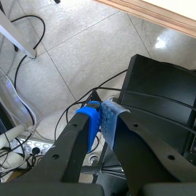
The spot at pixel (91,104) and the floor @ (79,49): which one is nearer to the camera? The spot at pixel (91,104)
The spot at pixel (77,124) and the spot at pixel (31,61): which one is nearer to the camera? The spot at pixel (77,124)
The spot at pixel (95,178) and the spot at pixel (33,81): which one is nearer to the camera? The spot at pixel (95,178)
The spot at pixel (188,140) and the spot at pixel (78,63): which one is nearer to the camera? The spot at pixel (188,140)
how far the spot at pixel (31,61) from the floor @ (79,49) 0.241 m
